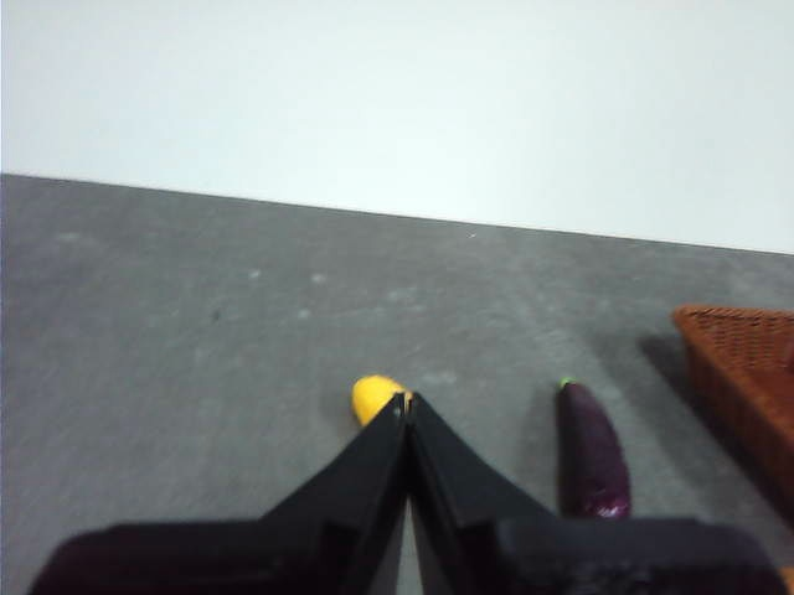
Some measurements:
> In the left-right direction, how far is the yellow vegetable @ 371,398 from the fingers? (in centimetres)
Maybe 2.5 centimetres left.
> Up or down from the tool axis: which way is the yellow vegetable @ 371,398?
It's down in the gripper's frame.
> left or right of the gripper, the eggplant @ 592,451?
Looks like right.
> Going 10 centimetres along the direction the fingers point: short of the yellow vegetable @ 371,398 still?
Yes
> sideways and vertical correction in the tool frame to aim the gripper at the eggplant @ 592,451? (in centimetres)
Move the gripper 12.9 centimetres right and 16.6 centimetres down.
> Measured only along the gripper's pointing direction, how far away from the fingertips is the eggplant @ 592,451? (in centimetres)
About 21.5 centimetres along the axis.
